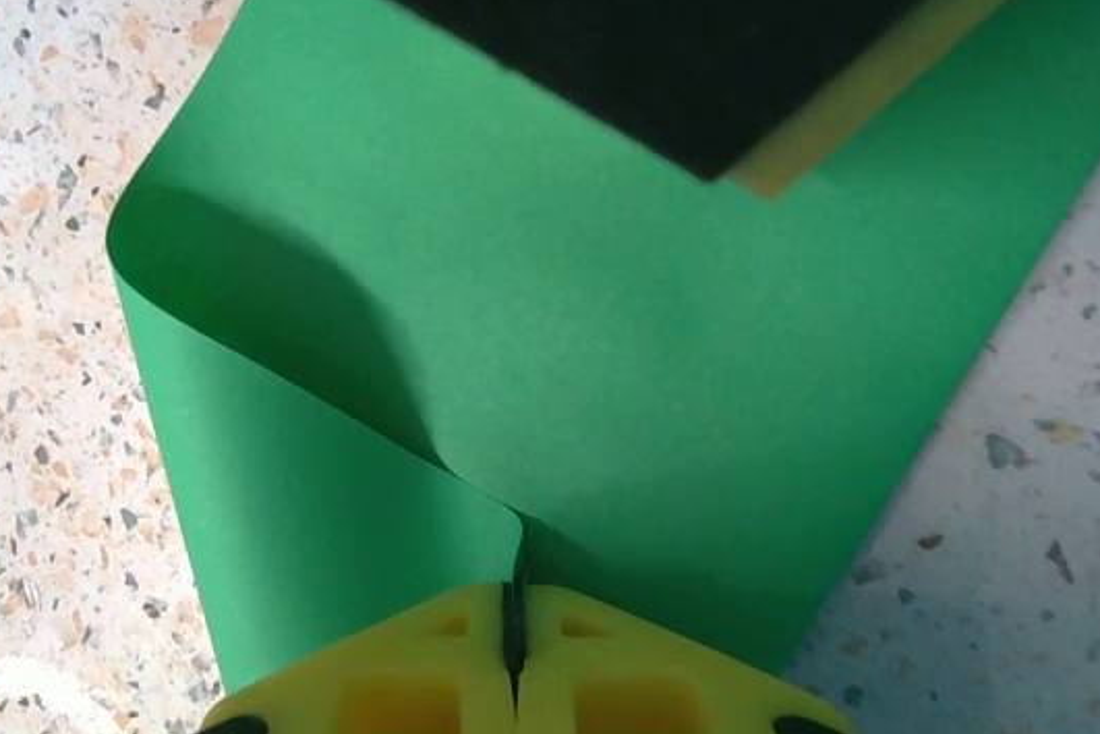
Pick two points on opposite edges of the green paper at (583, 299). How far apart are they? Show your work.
Real size ≈ 10.5 cm
Edge pixels: (131, 335), (1030, 265)
Size in the image = sqrt((1030 - 131)^2 + (335 - 265)^2) = 902 px
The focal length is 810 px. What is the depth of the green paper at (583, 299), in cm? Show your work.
Depth = focal length * real size / size in the image = 810 * 10.5 / 902 = 9.4 cm
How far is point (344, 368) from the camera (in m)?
0.101
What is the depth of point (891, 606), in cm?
8.5
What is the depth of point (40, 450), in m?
0.114
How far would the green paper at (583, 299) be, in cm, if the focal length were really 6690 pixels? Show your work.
Depth = focal length * real size / size in the image = 6690 * 10.5 / 902 = 77.9 cm
